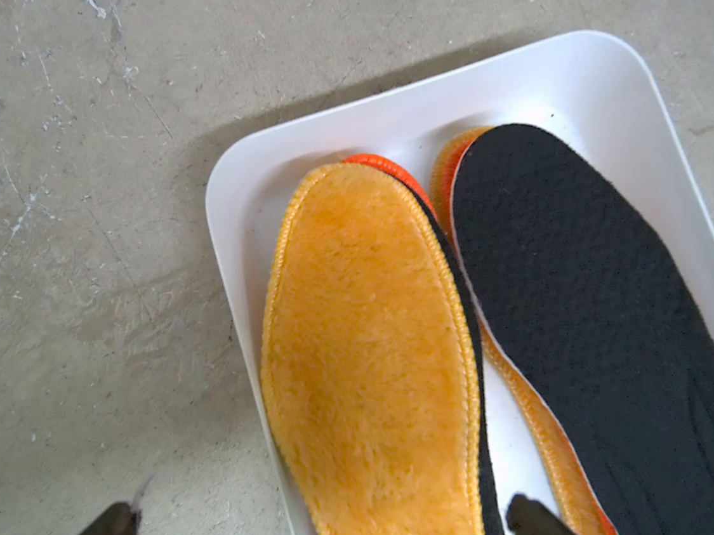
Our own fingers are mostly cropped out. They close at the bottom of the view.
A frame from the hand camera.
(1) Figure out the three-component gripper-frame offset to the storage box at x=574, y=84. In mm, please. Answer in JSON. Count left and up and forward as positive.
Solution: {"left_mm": -114, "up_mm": 77, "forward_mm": 156}
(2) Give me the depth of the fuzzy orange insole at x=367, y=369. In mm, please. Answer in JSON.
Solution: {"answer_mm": 161}
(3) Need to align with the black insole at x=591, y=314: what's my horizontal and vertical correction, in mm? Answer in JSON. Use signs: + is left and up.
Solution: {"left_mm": -106, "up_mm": 1}
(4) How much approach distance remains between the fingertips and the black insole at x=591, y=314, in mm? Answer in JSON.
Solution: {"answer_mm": 87}
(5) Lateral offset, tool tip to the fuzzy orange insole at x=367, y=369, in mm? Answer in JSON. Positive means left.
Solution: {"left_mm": -13}
